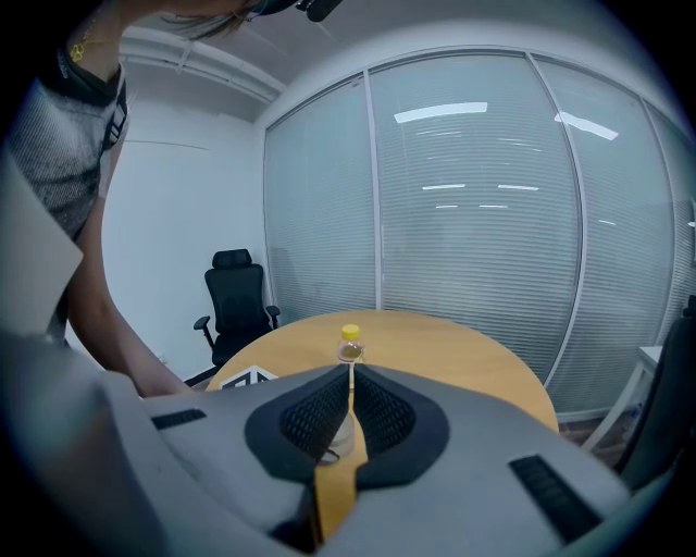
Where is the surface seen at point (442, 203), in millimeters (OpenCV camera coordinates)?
(443, -376, 689)

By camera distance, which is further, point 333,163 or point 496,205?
point 333,163

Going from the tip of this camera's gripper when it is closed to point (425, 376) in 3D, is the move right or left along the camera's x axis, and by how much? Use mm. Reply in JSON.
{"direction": "right", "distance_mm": 217}

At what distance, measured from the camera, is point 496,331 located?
651 mm

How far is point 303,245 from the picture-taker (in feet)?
3.918

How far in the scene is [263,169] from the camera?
1.290 metres

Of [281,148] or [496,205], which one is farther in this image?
[281,148]

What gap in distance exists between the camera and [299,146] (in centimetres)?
104.1

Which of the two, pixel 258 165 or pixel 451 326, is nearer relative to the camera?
pixel 451 326

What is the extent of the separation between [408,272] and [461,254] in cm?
28.2

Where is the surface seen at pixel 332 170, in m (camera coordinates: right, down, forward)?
(-0.115, -0.729, 0.950)

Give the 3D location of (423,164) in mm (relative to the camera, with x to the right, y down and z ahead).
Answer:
(370, -589, 684)

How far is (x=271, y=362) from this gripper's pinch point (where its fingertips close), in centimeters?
49.3

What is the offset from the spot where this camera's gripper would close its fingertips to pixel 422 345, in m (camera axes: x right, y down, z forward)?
(0.270, 0.177, 0.441)

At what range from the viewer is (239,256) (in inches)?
52.41

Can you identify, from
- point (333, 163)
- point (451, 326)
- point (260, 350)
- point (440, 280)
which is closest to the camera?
point (260, 350)

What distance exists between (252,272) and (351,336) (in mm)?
1389

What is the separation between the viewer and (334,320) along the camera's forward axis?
2.646 ft

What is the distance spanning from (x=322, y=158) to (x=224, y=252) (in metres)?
1.139

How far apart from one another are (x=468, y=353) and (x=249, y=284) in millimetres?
1614

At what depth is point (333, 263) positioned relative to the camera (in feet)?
3.569

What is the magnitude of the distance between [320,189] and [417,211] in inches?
26.05

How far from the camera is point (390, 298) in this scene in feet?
3.037

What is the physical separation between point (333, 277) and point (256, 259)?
0.971 m

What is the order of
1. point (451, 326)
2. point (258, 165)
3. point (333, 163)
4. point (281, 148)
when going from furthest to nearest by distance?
point (258, 165), point (281, 148), point (333, 163), point (451, 326)

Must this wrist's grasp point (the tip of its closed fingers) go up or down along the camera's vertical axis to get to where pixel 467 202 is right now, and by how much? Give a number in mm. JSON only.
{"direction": "up", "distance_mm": 422}

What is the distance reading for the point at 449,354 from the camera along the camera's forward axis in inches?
18.87
